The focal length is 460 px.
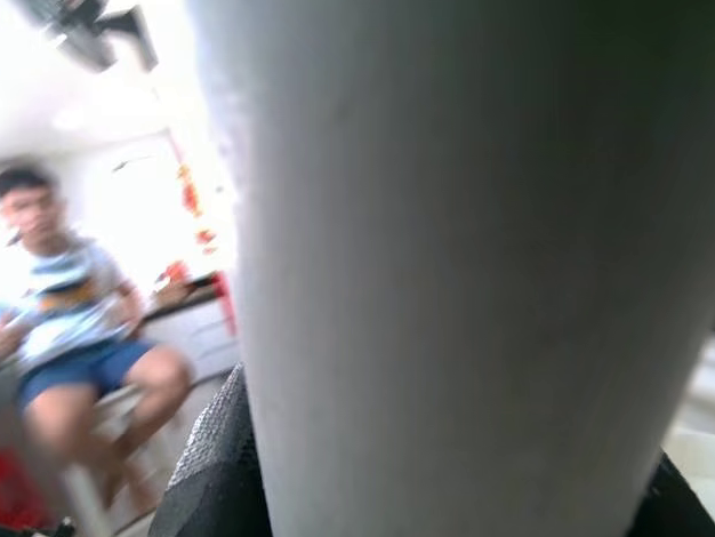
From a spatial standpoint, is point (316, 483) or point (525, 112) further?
point (316, 483)

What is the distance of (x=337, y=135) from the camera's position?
0.137 feet

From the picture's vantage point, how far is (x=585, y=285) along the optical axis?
0.044m

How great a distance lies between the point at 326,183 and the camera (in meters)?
0.044

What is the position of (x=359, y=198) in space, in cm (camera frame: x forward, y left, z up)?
(4.3, 0.0, 0.7)

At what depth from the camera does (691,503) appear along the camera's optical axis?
0.063 m

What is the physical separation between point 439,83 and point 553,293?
2.2 centimetres

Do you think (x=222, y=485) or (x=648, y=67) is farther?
(x=222, y=485)

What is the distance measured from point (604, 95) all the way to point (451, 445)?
3.9 centimetres

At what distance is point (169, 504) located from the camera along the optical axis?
0.062 meters

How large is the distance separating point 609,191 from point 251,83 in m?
0.034

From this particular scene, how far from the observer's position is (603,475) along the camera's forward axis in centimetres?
5.7

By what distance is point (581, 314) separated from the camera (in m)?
0.045

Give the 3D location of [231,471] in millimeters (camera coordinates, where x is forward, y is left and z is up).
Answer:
(64, 17, -28)

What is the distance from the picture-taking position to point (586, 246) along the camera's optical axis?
0.042m
